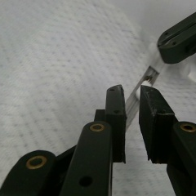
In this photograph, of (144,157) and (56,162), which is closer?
(56,162)

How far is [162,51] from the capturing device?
13.1 cm

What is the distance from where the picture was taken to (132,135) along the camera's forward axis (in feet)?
0.417

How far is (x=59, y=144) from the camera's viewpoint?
0.374 ft

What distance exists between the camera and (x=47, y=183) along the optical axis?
0.177ft

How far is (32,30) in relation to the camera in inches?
5.35

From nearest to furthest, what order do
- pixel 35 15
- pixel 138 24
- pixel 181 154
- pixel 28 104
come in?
1. pixel 181 154
2. pixel 28 104
3. pixel 35 15
4. pixel 138 24

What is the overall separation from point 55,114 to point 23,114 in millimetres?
19

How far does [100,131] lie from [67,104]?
6.0cm

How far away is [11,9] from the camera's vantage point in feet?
0.446

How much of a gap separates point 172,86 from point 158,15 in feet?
0.288

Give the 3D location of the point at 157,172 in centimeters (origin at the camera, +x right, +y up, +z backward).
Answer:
(4.3, -5.4, -12.4)

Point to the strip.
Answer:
(142, 83)

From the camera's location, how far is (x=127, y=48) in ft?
0.525

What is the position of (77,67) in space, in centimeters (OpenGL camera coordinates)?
(-1.5, 2.3, -13.7)

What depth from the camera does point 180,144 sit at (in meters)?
0.062

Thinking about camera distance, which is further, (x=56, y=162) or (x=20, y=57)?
(x=20, y=57)
